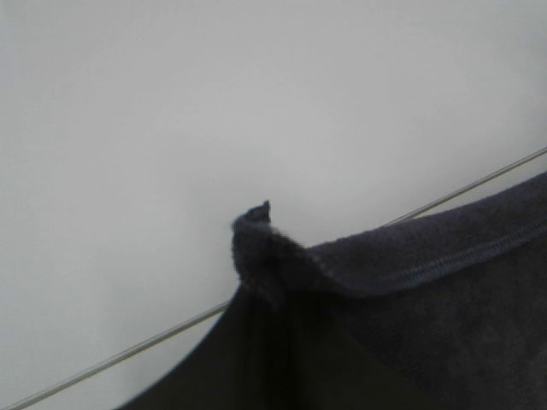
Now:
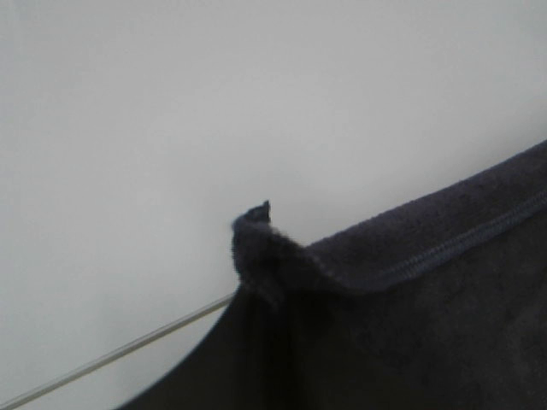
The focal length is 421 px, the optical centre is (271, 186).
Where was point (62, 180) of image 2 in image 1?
[60, 189]
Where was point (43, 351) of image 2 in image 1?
[47, 355]
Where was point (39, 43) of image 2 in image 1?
[32, 48]
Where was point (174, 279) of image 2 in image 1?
[172, 287]
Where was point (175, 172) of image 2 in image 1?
[171, 182]
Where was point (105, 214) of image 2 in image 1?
[103, 223]
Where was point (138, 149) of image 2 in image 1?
[134, 159]
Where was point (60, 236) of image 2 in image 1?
[60, 243]
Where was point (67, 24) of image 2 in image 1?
[60, 29]
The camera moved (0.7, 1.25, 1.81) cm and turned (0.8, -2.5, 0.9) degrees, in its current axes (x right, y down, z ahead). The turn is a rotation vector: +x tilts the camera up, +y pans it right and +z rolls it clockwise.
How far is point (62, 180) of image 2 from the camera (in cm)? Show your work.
In image 1: (60, 189)
Lens distortion: small
Without the rotation = (60, 189) rotated by (-0.8, 2.5, -0.9) degrees = (83, 198)
Disparity in x = 83 − 62 = 21 px
Pixels from centre = 83 − 271 = -188 px
Depth = (focal length × move right − pixels from centre × move ahead) ÷ disparity = (421 × 0.7 − (-188) × 1.81) ÷ 21 = (294.7 − (-340.28)) ÷ 21 = 634.98 ÷ 21 = 30.2 cm
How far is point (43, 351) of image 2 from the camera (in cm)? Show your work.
In image 1: (47, 355)
Lens distortion: small
Without the rotation = (47, 355) rotated by (-0.8, 2.5, -0.9) degrees = (72, 361)
Disparity in x = 72 − 43 = 29 px
Pixels from centre = 72 − 271 = -199 px
Depth = (focal length × move right − pixels from centre × move ahead) ÷ disparity = (421 × 0.7 − (-199) × 1.81) ÷ 29 = (294.7 − (-360.19)) ÷ 29 = 654.89 ÷ 29 = 22.6 cm
